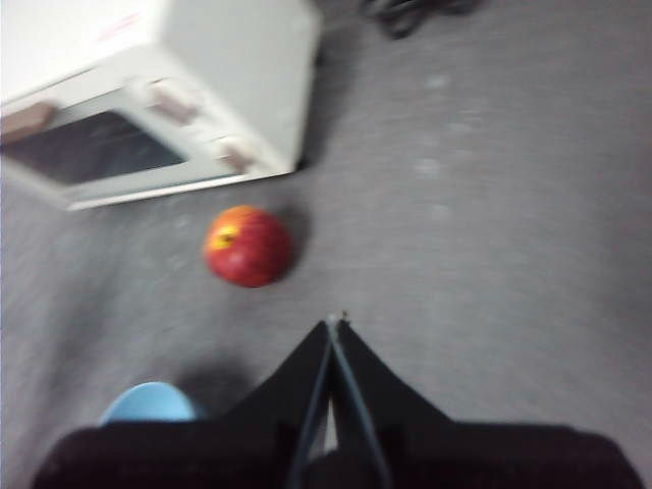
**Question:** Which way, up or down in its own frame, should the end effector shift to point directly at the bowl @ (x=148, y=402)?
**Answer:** You'd move down.

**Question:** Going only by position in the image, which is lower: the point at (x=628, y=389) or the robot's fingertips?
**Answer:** In the image, the point at (x=628, y=389) appears lower than the robot's fingertips.

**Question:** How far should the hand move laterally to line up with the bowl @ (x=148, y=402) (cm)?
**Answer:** Roughly 16.3 cm left.

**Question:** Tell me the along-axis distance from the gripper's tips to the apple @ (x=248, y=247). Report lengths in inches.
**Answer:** Around 9.7 in forward.

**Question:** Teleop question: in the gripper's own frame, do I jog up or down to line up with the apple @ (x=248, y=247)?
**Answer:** Shift down.

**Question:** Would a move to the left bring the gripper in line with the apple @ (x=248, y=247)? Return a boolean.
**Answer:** true

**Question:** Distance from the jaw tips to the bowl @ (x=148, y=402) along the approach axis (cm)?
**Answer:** 21.3 cm in the pointing direction.

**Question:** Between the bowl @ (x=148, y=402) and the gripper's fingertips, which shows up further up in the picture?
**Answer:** The gripper's fingertips are further up in the picture.

